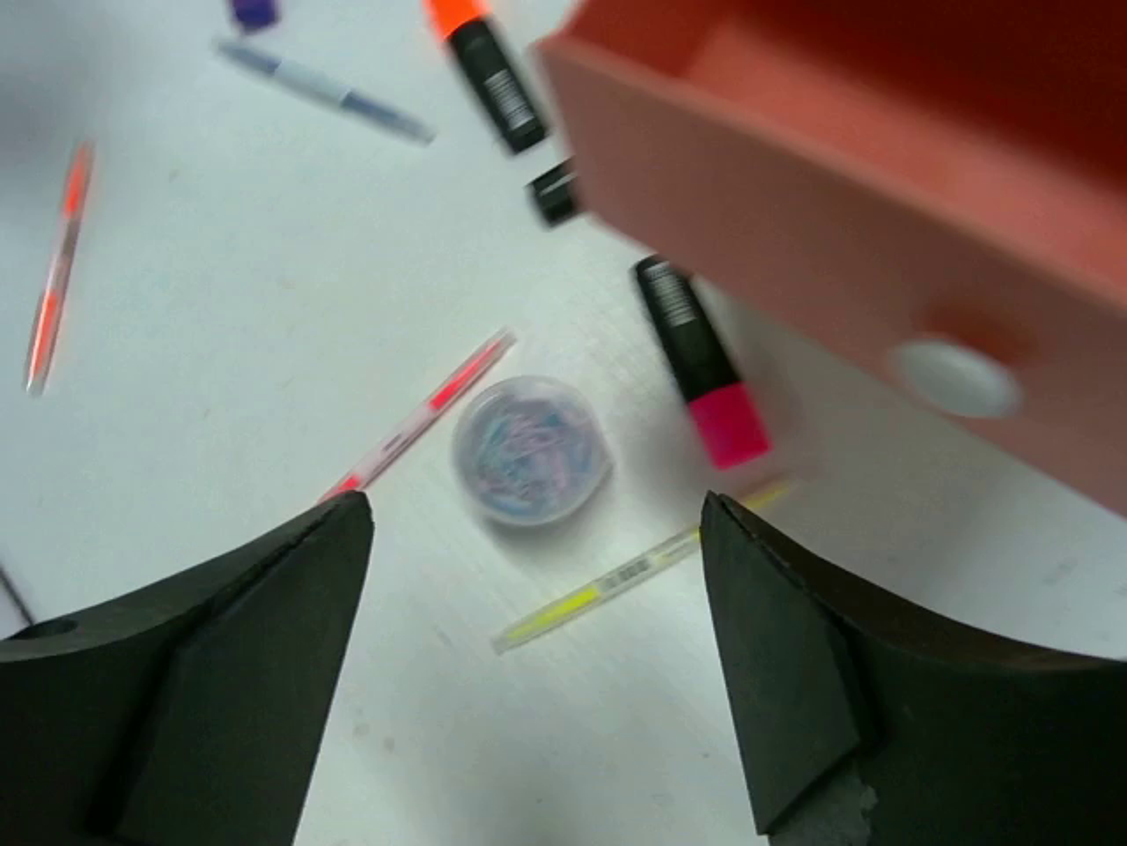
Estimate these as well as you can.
From where this photo was taken, how far away is the small white knob at 960,379?
A. 12.0 centimeters
B. 5.6 centimeters
C. 8.2 centimeters
D. 17.6 centimeters

A

Based on this photo, what's the distance between the small white knob at 960,379 and the orange highlighter at 522,127?
A. 13.5 centimeters
B. 28.4 centimeters

B

How far does the camera sit from the blue pen at 303,80?
A. 38.7 centimeters
B. 64.2 centimeters

A

What's the distance to the orange highlighter at 522,127 from the camera position?
A. 13.0 centimeters
B. 34.7 centimeters
C. 8.0 centimeters
D. 21.3 centimeters

B

Say which is nearer to the lens: the pink highlighter at 714,392 or the drawer box at 983,154.
A. the pink highlighter
B. the drawer box

B

How long would the small white knob at 960,379 be if I held it up to a ruler? Use centimetres.

2.3 centimeters

